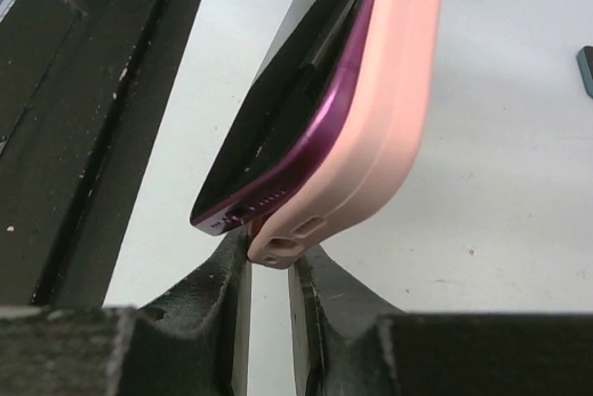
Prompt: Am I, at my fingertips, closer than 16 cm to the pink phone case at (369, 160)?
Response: Yes

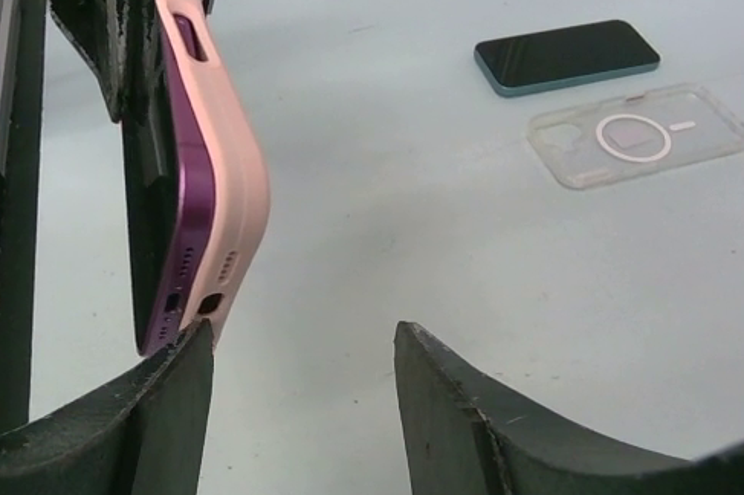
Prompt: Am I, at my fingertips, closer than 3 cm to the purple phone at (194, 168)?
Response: No

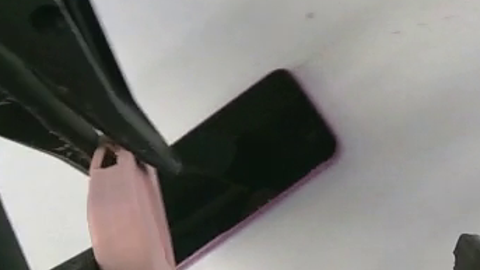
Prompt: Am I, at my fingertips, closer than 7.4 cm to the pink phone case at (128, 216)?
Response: Yes

